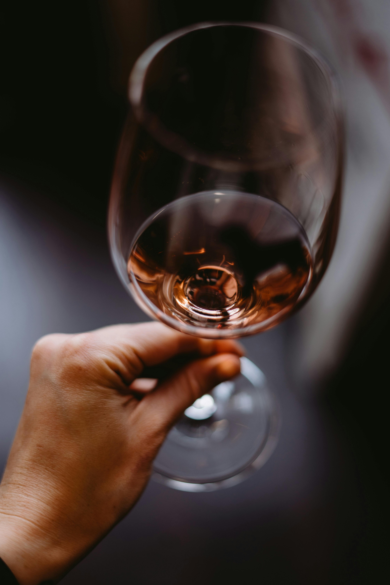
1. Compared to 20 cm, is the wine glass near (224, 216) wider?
No
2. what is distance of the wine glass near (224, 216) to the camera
About 25.5 cm
